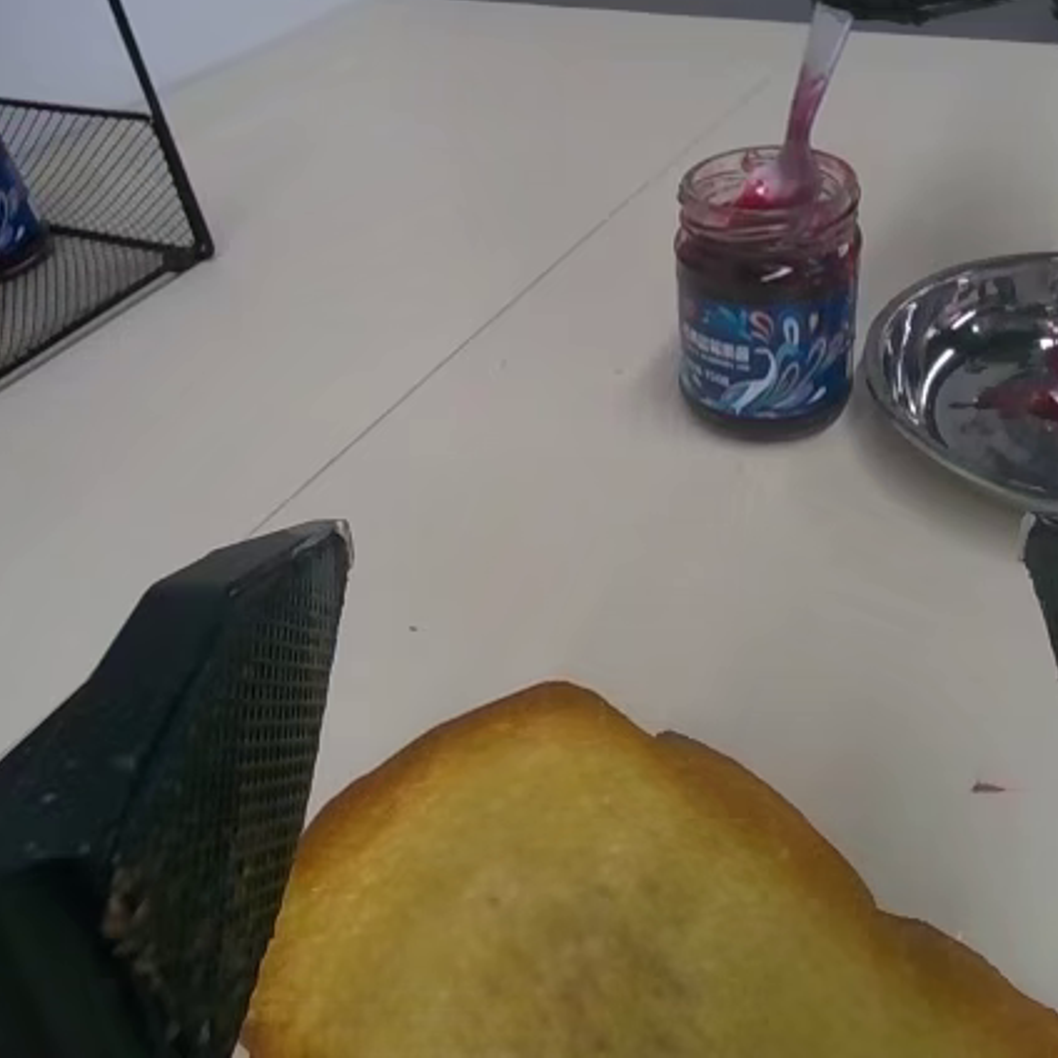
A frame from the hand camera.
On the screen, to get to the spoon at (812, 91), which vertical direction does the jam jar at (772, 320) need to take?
Up.
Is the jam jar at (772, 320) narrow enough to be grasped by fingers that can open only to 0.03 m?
No.
